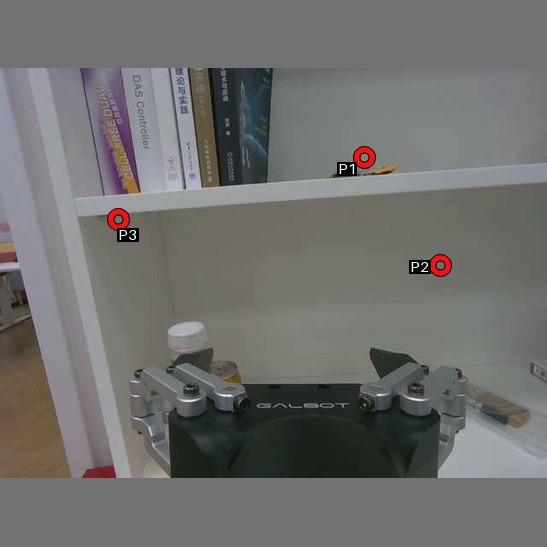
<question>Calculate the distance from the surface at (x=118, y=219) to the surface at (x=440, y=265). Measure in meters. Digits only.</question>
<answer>0.510</answer>
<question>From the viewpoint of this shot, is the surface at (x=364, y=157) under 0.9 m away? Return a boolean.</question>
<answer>True</answer>
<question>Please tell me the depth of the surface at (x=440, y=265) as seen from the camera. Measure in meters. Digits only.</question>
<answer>0.581</answer>
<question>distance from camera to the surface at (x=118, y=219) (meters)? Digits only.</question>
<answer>0.409</answer>
